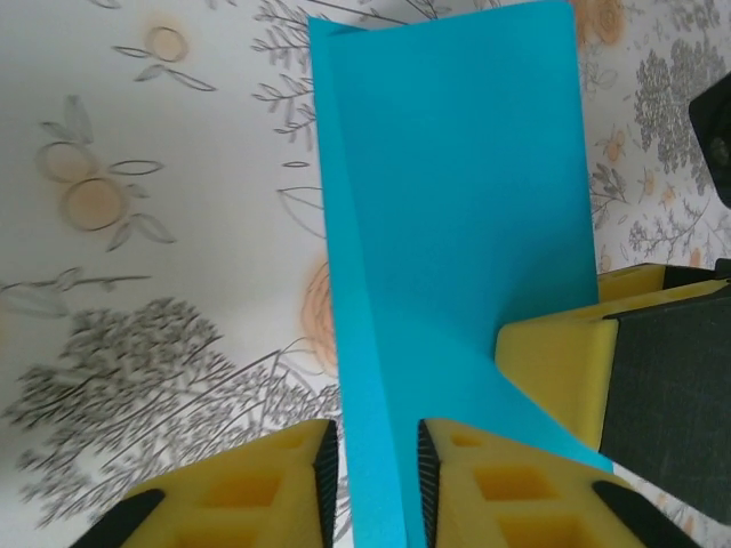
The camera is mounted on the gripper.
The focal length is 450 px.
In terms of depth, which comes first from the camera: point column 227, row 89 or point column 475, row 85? point column 227, row 89
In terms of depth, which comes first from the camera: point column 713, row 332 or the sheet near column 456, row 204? point column 713, row 332
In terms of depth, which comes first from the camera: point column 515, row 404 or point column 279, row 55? point column 279, row 55
